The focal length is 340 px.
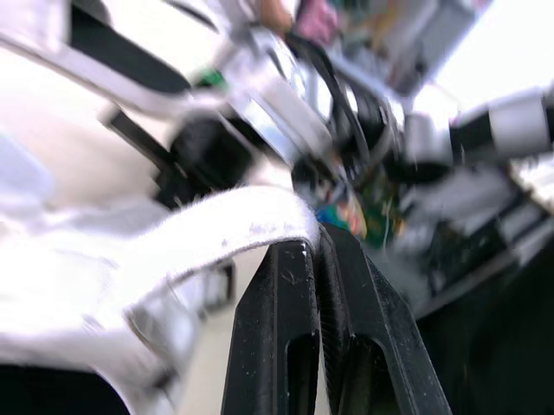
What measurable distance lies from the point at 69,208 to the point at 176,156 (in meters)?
0.084

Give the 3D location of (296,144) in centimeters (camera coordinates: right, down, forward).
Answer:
(1.0, -3.4, 18.8)

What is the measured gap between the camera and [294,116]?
181mm

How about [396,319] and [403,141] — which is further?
[403,141]

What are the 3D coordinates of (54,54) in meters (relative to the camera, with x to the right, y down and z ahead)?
(-0.204, -0.138, 0.307)

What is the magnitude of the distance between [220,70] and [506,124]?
243 millimetres

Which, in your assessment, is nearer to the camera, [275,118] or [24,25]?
[275,118]

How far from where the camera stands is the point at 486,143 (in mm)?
295

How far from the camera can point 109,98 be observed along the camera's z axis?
0.328m

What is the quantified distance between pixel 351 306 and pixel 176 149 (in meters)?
0.159

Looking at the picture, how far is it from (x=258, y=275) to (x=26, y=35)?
13.99 inches

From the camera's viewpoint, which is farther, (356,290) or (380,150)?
(380,150)

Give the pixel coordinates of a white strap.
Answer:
(216,226)

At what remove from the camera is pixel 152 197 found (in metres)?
0.204

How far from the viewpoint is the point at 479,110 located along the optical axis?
0.987ft

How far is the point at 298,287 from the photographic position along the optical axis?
65mm

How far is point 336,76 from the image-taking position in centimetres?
21.7

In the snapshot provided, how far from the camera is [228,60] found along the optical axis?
20.4 centimetres
